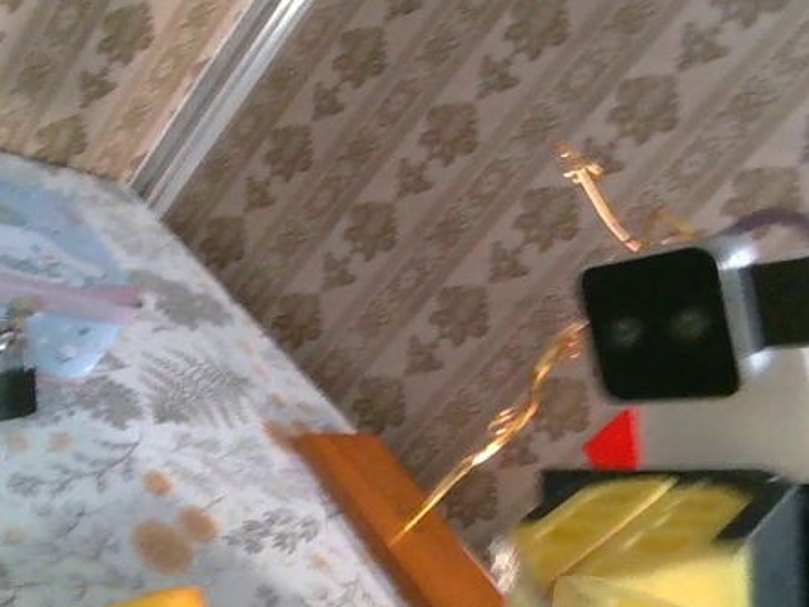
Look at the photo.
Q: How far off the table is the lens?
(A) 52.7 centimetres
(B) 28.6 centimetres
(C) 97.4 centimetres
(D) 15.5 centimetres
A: B
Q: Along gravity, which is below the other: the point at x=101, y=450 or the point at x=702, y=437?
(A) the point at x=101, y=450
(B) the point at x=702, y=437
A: A
